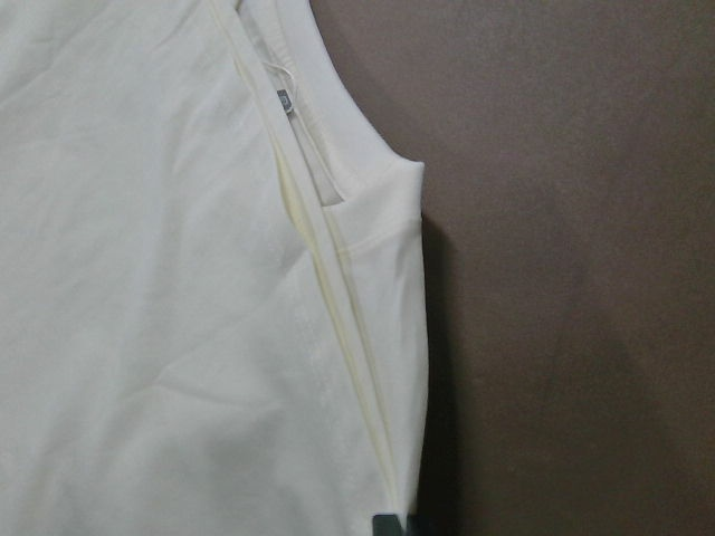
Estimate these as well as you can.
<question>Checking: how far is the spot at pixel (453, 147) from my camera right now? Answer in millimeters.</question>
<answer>214 mm</answer>
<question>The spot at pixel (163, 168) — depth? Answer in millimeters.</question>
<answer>272 mm</answer>
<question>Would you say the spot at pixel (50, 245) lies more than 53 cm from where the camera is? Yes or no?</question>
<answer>no</answer>
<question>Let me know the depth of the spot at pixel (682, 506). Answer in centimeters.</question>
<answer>16.9 cm</answer>
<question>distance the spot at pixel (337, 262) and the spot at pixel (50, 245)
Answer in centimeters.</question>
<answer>19.0 cm</answer>
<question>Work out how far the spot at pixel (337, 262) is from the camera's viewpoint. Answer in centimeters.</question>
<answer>21.4 cm</answer>
